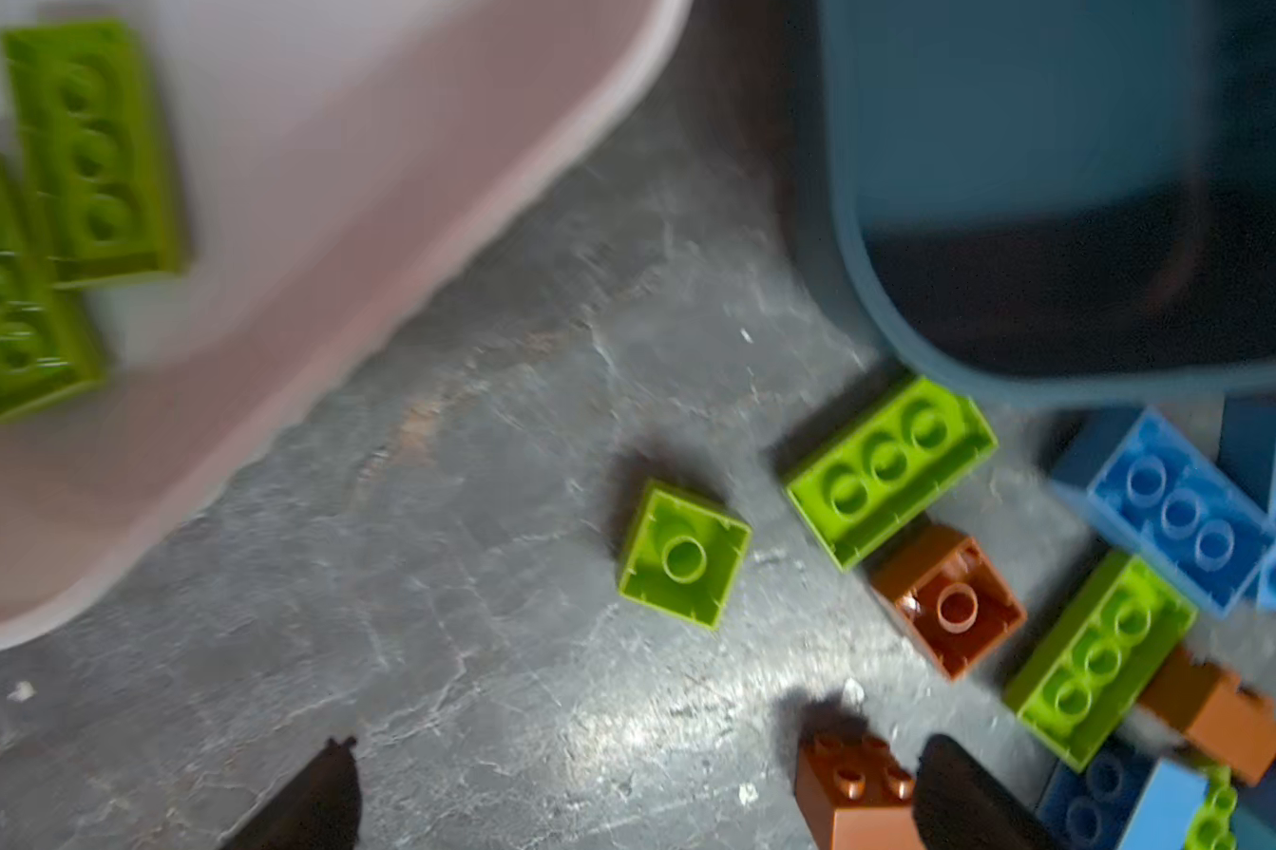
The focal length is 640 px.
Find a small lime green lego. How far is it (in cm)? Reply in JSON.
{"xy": [686, 539], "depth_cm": 19.0}
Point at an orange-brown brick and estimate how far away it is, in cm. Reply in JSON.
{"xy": [857, 784], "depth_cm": 19.7}
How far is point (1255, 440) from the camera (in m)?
0.22
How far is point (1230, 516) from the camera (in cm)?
21.0
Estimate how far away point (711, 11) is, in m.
0.20
